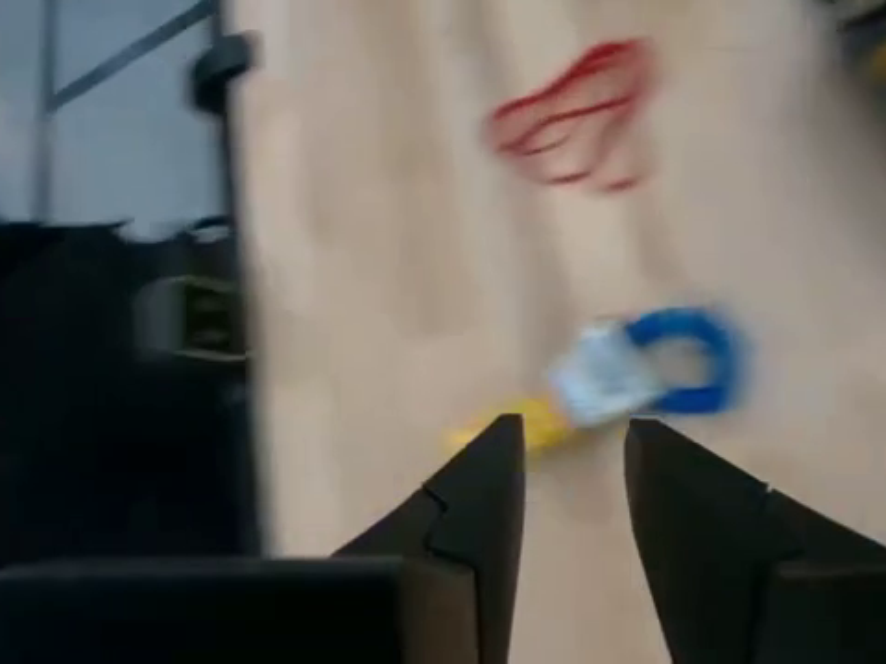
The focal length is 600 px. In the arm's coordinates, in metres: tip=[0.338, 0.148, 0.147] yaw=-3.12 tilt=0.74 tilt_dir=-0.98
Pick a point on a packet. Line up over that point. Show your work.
Packet: at (632, 377)
Where the gripper would land: (704, 461)
Gap right in the image ≈ -0.023 m
Gap up in the image ≈ 0.034 m
Image right, in the arm's axes = (cos(yaw), sin(yaw)) = (cos(-3.12), sin(-3.12)) = (-1.000, -0.022)
Image up, in the arm's axes = (-sin(yaw), cos(yaw)) = (0.022, -1.000)
Move = gap right * image right + gap up * image up = -0.023 * (-1.000, -0.022) + 0.034 * (0.022, -1.000) = (0.024, -0.033) m
New position = tip + move = (0.338, 0.148) + (0.024, -0.033) = (0.362, 0.115) m
Length of the move = sqrt(0.024^2 + (-0.033)^2) = 0.041 m
Lined up already (within 0.02 m)? 0.041 >= 0.02, so no
